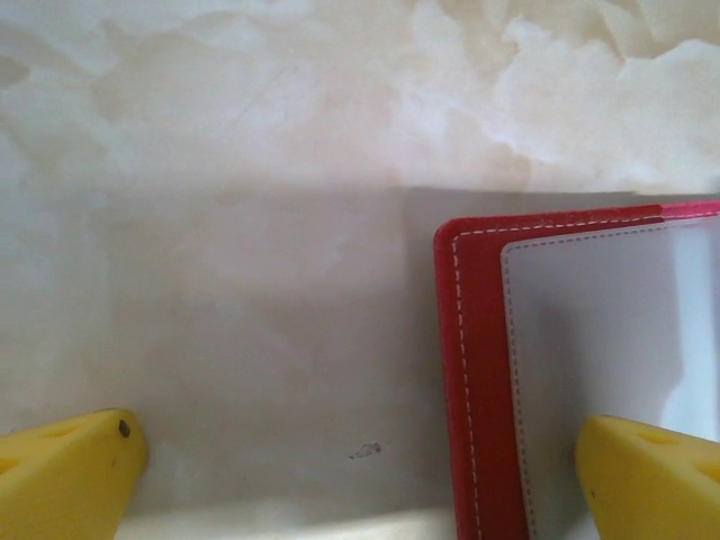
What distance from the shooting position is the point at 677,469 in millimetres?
68

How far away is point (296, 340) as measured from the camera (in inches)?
3.84

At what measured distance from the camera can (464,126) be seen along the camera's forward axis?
0.325 ft

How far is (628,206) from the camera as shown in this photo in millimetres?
107

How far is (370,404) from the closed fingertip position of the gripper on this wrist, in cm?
0.9

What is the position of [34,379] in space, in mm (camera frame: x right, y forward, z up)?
(-66, 90, -22)

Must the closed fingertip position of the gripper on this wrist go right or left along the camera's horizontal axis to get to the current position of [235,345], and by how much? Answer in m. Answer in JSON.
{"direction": "left", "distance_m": 0.026}

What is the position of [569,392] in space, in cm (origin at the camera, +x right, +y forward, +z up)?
(5.0, 10.0, -2.7)

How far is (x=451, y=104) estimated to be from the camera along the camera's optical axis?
0.098 meters

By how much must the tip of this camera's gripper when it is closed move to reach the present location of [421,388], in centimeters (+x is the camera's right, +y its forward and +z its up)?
(1.5, 0.9, 0.8)

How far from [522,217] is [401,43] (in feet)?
0.151

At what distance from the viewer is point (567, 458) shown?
101 mm

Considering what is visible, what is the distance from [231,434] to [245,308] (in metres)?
0.028

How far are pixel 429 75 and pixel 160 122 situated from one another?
58 millimetres

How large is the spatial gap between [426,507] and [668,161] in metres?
0.103

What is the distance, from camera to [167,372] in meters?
0.094

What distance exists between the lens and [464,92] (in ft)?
0.323

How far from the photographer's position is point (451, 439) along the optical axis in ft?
0.314

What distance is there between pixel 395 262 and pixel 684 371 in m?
0.077

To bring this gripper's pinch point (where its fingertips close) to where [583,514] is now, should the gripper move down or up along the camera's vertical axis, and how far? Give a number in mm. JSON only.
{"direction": "down", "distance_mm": 23}

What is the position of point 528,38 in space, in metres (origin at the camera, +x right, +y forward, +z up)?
(0.040, 0.100, 0.053)

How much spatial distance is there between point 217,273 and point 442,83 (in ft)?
0.211
